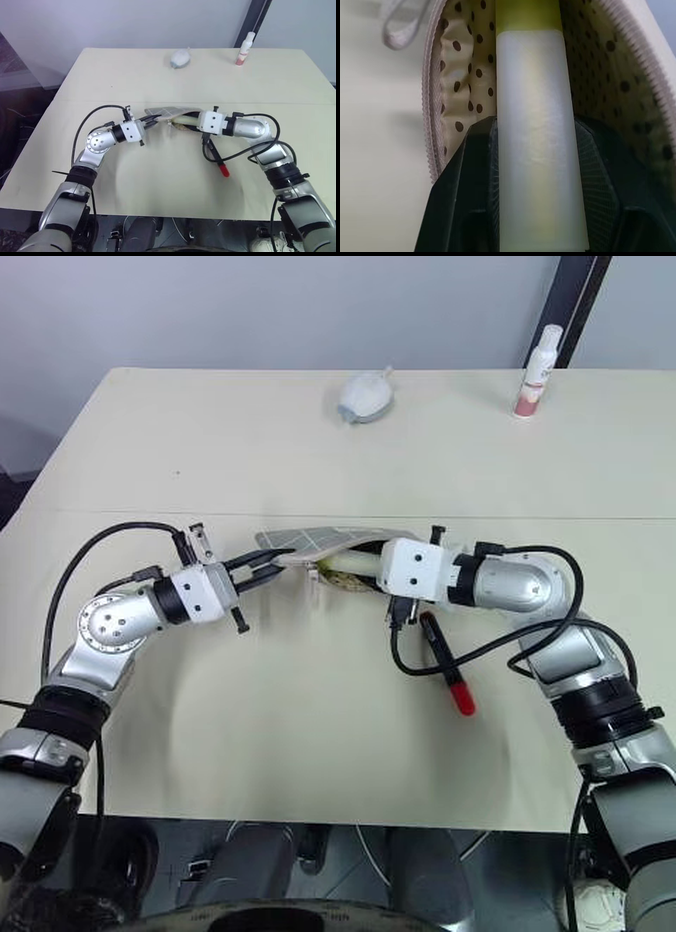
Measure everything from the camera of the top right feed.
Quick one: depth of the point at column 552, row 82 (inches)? The point at column 552, row 82 sits about 3.3 inches away.
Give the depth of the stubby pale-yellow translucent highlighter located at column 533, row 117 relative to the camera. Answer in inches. Roughly 3.2 inches from the viewpoint.
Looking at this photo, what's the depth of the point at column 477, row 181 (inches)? Roughly 2.6 inches from the viewpoint.
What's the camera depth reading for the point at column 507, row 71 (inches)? Roughly 3.5 inches from the viewpoint.
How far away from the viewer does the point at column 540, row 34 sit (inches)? Looks like 3.5 inches.
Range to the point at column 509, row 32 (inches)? Roughly 3.5 inches from the viewpoint.
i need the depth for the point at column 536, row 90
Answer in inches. Around 3.3 inches.
